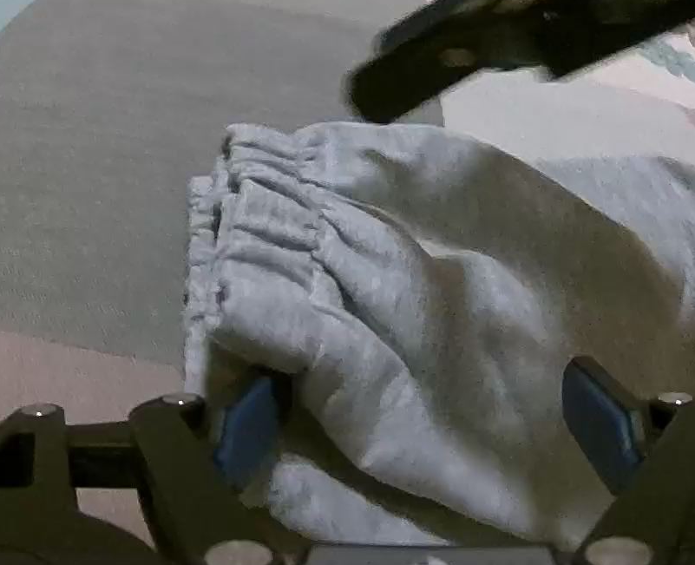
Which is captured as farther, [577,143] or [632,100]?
[632,100]

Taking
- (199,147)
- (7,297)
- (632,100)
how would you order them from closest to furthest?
1. (7,297)
2. (199,147)
3. (632,100)

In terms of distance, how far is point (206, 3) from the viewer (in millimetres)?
343

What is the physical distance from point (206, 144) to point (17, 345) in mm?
116

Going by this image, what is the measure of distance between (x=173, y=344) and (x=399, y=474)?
8.3cm

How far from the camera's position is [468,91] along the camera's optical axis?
32.2 centimetres

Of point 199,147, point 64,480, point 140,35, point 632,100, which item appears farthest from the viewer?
point 632,100

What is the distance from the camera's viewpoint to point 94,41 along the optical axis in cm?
30.0

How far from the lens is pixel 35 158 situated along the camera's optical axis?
0.776ft

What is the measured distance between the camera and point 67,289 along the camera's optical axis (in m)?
0.201

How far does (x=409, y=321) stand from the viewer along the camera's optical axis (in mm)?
164

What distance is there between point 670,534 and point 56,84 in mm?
295

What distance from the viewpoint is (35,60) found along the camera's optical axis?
0.280 metres

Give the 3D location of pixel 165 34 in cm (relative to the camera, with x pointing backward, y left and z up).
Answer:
(-31.4, 9.8, 12.7)

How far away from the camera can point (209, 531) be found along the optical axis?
0.223 feet

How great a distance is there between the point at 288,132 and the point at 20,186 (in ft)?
0.378

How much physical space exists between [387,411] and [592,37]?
0.098 metres

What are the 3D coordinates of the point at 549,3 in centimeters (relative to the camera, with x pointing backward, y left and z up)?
(-11.6, -3.9, 5.5)

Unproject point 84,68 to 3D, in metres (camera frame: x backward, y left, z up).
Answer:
(-0.283, 0.129, 0.099)

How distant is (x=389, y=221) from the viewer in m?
0.175

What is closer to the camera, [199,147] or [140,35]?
[199,147]

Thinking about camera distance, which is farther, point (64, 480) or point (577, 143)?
point (577, 143)

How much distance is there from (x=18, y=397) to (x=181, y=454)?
0.376ft
